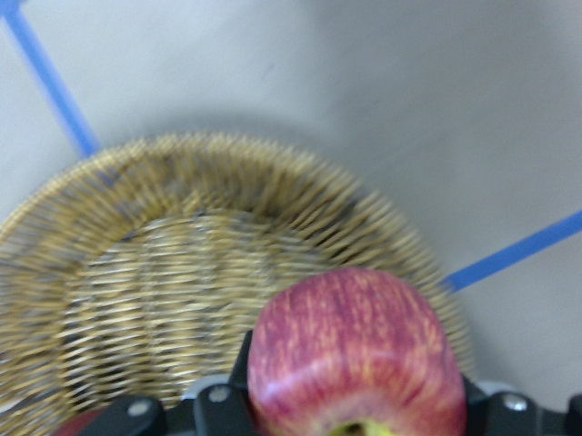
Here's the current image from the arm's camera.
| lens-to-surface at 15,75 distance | 226 mm |
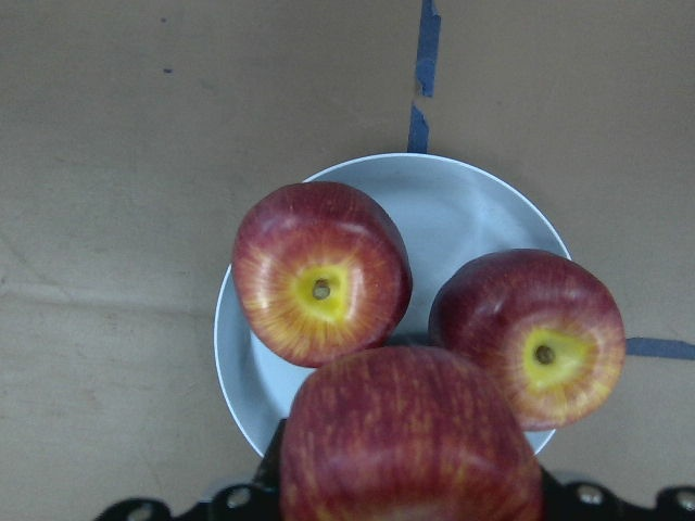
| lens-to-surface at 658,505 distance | 102 mm |
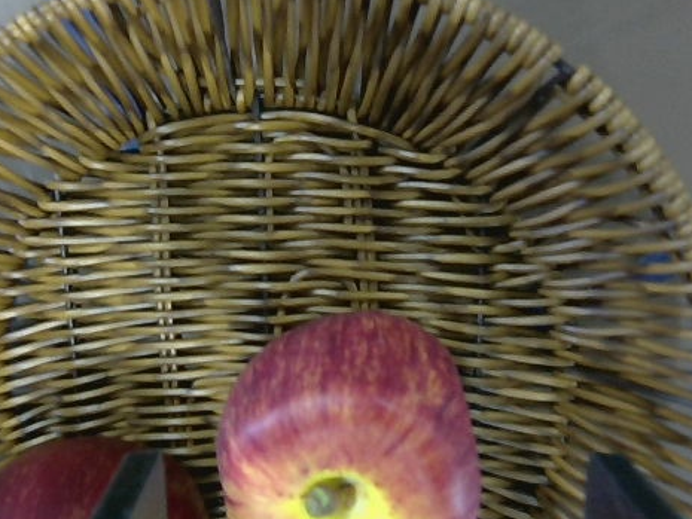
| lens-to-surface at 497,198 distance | 212 mm |
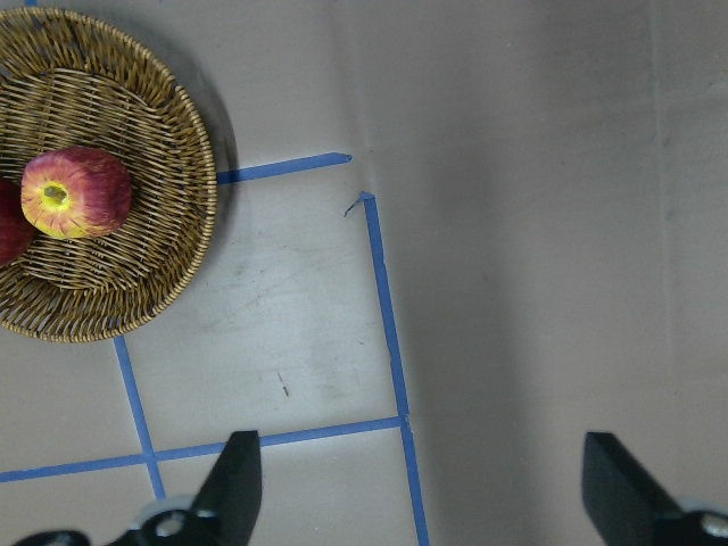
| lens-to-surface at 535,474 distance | 496 mm |
